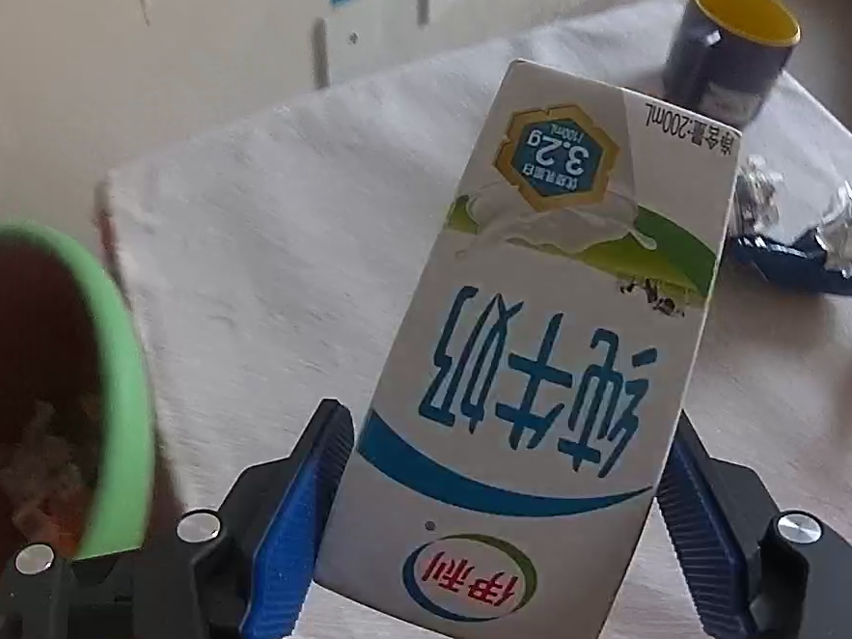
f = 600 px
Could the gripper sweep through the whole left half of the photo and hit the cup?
No
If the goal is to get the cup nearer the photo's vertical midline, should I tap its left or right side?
Right
